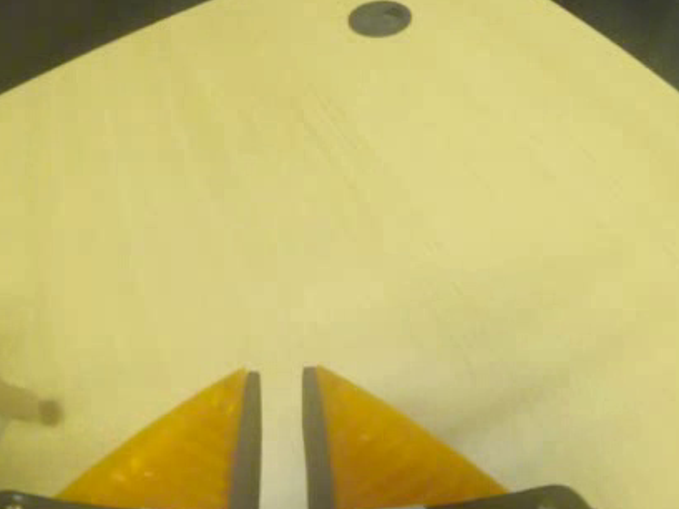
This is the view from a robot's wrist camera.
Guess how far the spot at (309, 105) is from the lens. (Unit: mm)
That's 380 millimeters.

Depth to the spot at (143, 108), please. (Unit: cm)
40.8 centimeters, roughly.

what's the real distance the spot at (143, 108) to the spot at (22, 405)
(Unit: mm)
Around 281 millimeters, point to point.

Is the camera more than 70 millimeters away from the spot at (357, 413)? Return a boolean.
True

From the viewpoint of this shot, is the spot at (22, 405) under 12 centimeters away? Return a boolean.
False

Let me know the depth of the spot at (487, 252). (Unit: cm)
It's about 29.7 centimeters away.

